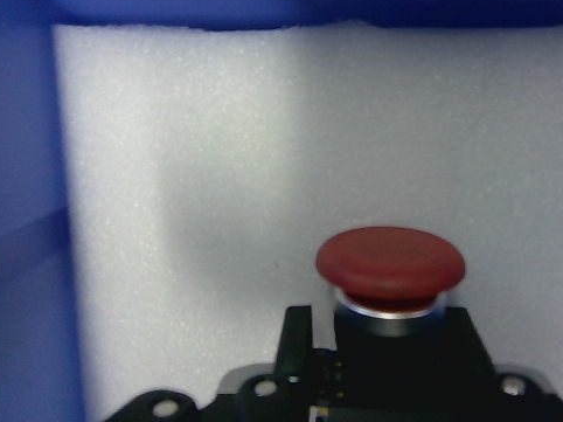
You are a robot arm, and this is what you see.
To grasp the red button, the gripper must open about thirty-seven millimetres.
